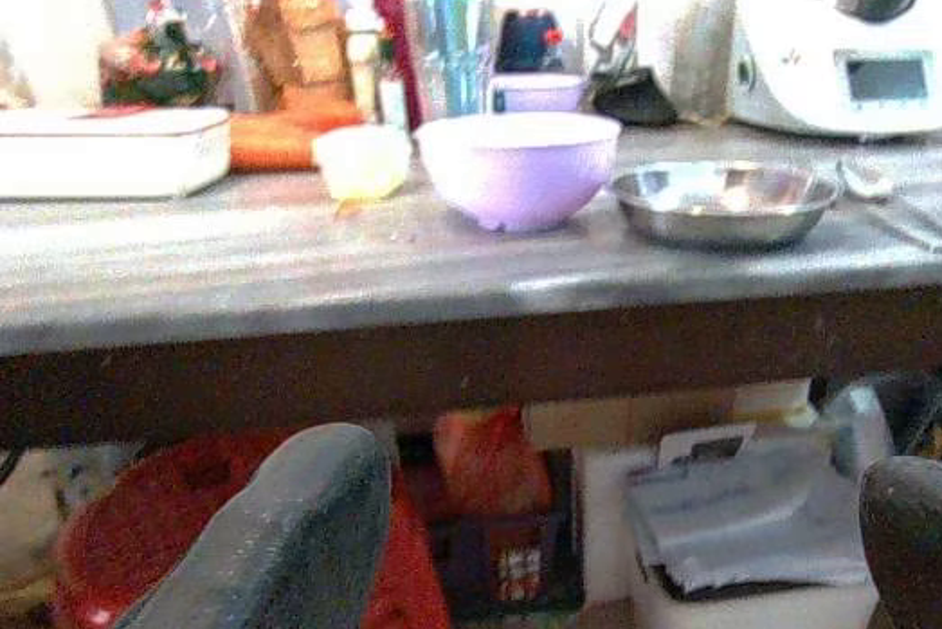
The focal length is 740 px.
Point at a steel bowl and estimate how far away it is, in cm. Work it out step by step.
Location: (678, 215)
Edges: (617, 199), (826, 209)
Apparent size = √((826 - 617)² + (209 - 199)²) = 209 px
True size ≈ 13.0 cm
Distance = focal length × true size / apparent size = 740 × 13.0 / 209 = 46.0 cm
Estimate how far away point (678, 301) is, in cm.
43.9
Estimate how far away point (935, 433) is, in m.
1.011
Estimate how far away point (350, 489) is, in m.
0.083
